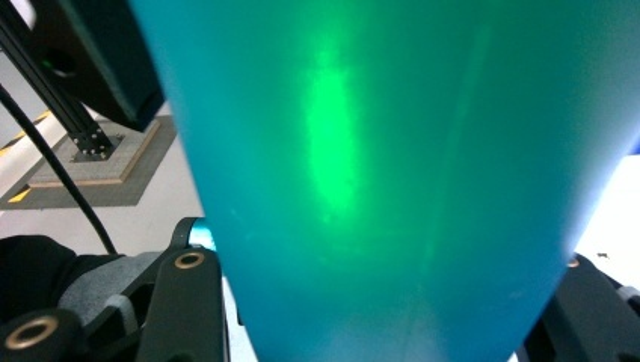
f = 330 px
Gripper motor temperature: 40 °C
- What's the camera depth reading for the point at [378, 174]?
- 0.044 m
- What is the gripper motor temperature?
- The gripper motor temperature is 40 °C.
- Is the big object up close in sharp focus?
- No, it looks soft and blurry.
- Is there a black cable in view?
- Yes, a black cable runs down the left side.
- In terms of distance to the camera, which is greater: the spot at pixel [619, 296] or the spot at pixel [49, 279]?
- The spot at pixel [49, 279]
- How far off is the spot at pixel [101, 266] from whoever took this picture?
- 0.303 m
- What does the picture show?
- A large, smooth blue-green object fills the middle of the view between dark gripper parts, with a pale floor, a black post on a base and a cable at the left.
